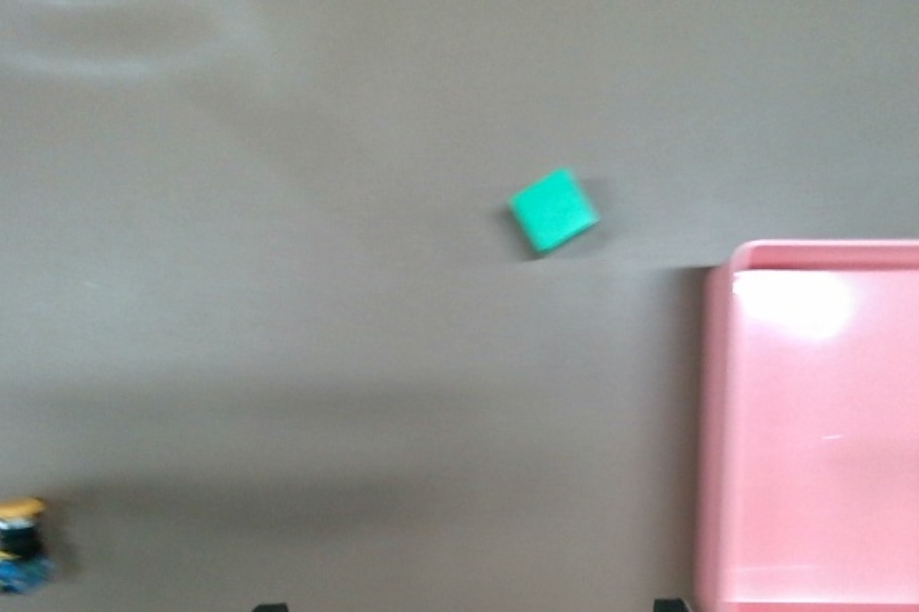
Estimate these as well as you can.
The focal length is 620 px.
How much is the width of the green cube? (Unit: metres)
0.055 meters

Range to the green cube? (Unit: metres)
0.476 meters

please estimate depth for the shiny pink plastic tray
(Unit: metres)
0.547 meters

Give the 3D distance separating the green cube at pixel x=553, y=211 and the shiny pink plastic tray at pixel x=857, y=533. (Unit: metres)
0.391 meters

